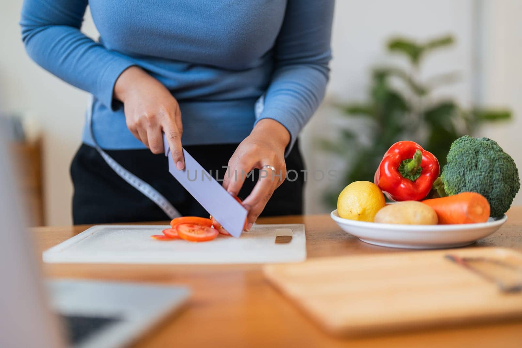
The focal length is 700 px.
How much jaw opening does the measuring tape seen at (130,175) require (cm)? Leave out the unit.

1.8

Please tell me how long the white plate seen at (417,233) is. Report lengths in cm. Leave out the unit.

20.4

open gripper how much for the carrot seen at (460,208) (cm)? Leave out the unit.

4.0

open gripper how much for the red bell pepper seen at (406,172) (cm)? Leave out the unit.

9.2

